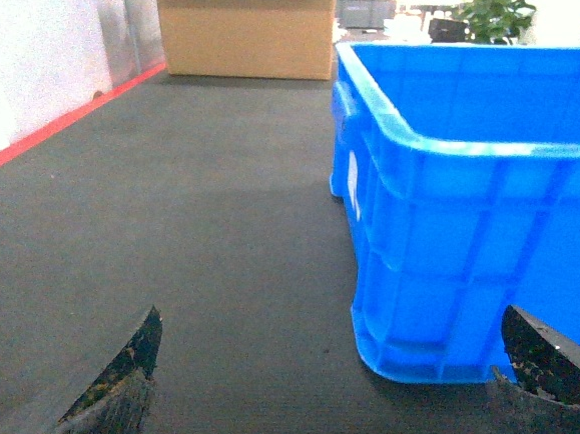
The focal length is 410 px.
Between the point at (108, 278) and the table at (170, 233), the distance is 8.4 cm.
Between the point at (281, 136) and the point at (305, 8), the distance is 52.6 cm.
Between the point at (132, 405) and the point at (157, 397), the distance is 20.8 cm.
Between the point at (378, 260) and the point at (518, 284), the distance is 7.8 cm.
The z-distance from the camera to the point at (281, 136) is 72.2 cm.
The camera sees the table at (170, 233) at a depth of 43.3 cm.
